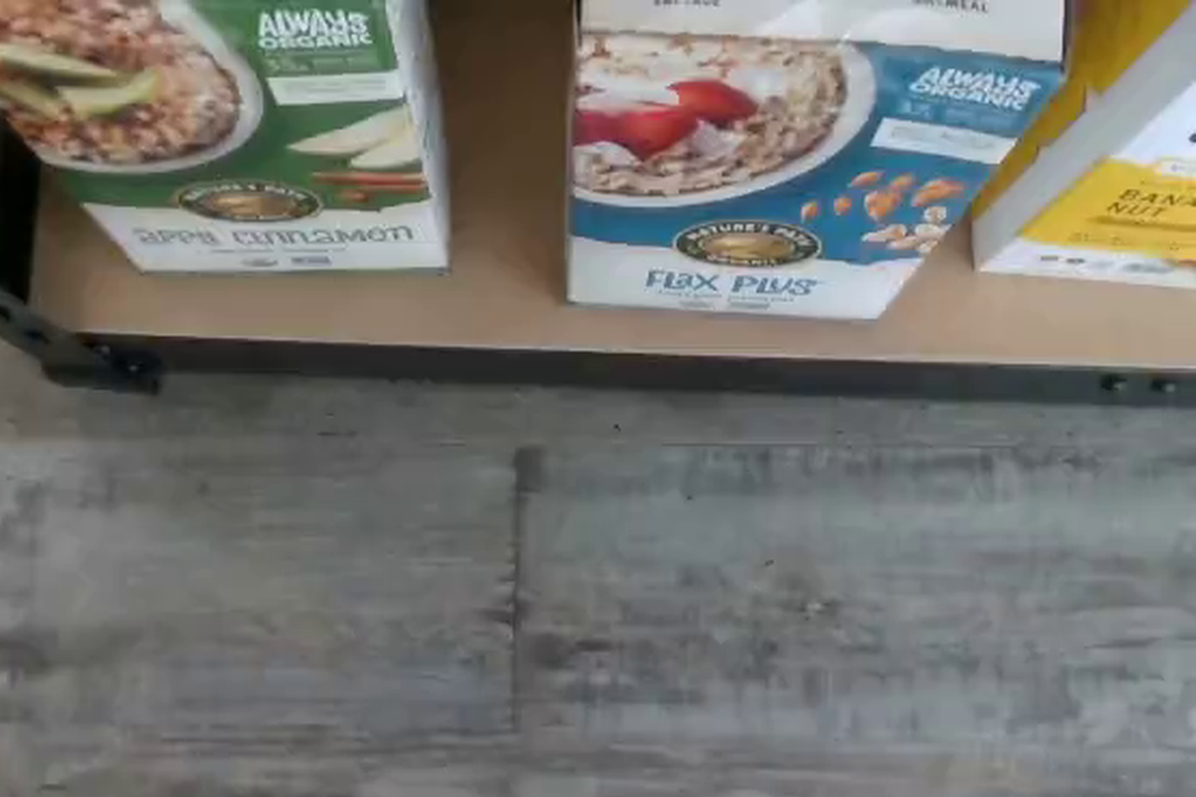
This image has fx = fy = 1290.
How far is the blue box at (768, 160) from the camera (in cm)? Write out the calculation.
Physical size ≈ 12.5 cm
Edges: (569, 160), (1003, 160)
Size in pixels = 1003 - 569 = 434 px
Depth = focal length * physical size / size in pixels = 1290 * 12.5 / 434 = 37.2 cm
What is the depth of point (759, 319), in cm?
52.6
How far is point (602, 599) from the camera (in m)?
0.60
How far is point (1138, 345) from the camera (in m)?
0.53
